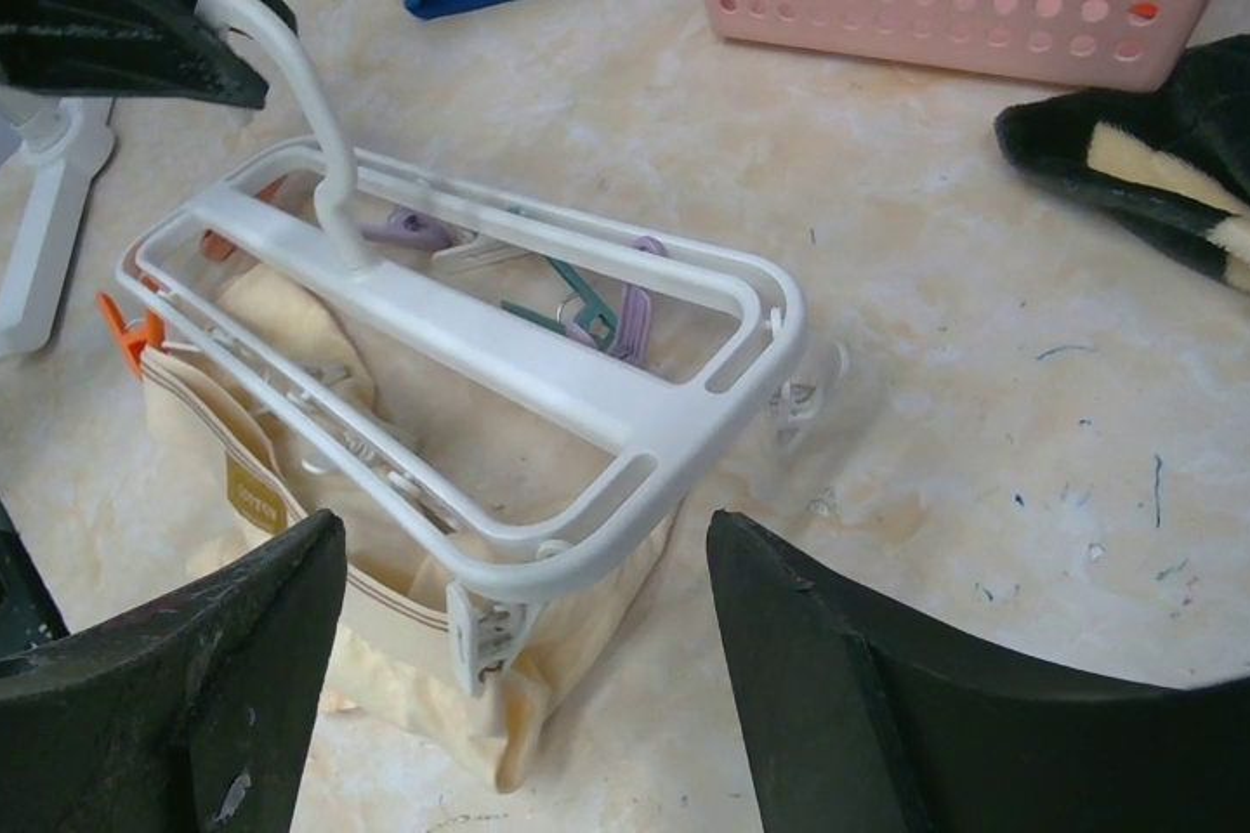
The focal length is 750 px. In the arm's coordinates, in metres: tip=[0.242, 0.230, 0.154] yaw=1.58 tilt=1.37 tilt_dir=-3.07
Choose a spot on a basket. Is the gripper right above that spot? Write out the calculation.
Basket: at (1059, 42)
Spot straight below the gripper: (590, 581)
Gap right in the picture ~ 0.176 m
Gap up in the picture ~ 0.207 m
Picture right, in the arm's axes = (cos(yaw), sin(yaw)) = (cos(1.58), sin(1.58)) = (-0.009, 1.000)
Picture up, in the arm's axes = (-sin(yaw), cos(yaw)) = (-1.000, -0.009)
Move = gap right * picture right + gap up * picture up = 0.176 * (-0.009, 1.000) + 0.207 * (-1.000, -0.009) = (-0.209, 0.174) m
Target = tip + move = (0.242, 0.230) + (-0.209, 0.174) = (0.033, 0.404) m
Length of the move = sqrt((-0.209)**2 + 0.174**2) = 0.272 m
Lined up (within 0.02 m)? 0.272 >= 0.02, so no
